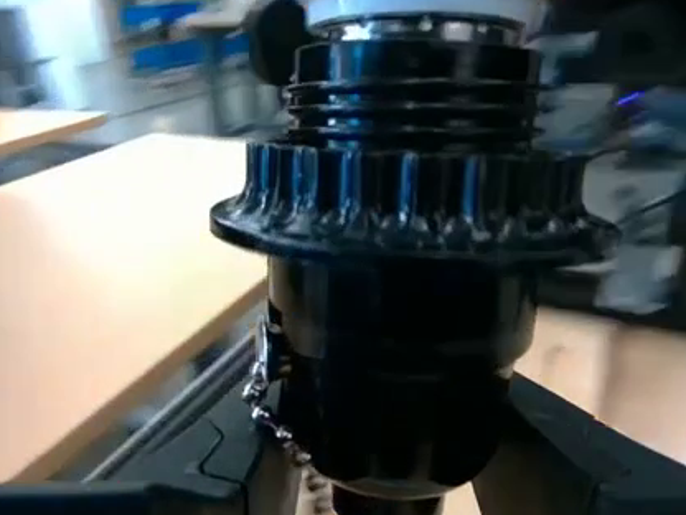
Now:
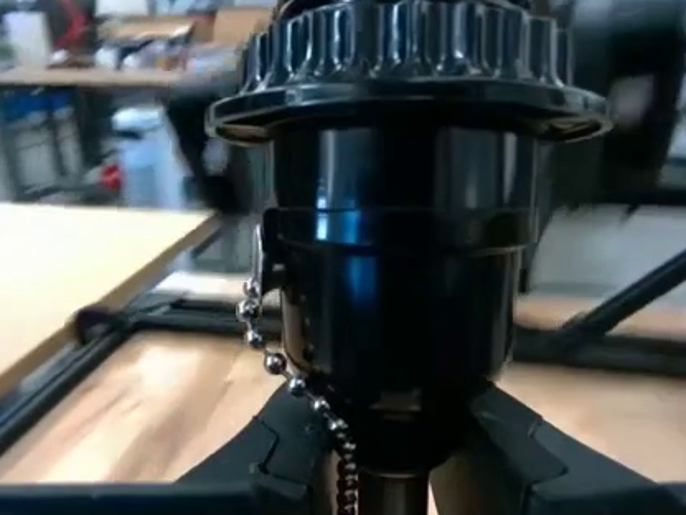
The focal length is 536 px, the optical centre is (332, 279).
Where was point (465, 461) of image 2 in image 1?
on the gripper
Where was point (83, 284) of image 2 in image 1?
hidden
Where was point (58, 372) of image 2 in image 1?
hidden
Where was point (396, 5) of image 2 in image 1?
moved
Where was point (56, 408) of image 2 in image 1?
hidden
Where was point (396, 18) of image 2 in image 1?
moved
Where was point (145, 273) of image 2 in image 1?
hidden
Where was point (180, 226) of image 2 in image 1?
hidden
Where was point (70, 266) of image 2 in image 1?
hidden
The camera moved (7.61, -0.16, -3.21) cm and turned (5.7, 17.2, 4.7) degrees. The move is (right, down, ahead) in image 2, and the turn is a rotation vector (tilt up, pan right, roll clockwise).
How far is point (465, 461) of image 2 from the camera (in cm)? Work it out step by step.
Match in image 1: it moves with the camera, so can't triangulate
Depth by eye ≈ 7.4 cm
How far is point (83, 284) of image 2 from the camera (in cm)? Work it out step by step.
Match in image 1: hidden, so can't triangulate
Depth by eye ≈ 79.2 cm
